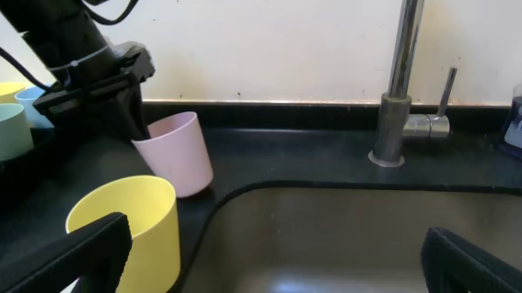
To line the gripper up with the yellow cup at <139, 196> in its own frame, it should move 12.6 cm to the left and 10.4 cm down.
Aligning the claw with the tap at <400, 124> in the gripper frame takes 15.4 cm to the right and 9.9 cm down.
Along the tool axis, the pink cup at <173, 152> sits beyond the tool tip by 19.0 cm.
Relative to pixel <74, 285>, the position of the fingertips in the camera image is higher.
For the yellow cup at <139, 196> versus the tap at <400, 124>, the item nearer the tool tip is the yellow cup.
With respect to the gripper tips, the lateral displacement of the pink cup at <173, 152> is 10.9 cm to the left.
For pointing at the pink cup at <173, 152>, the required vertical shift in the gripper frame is down.
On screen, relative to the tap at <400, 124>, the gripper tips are lower.
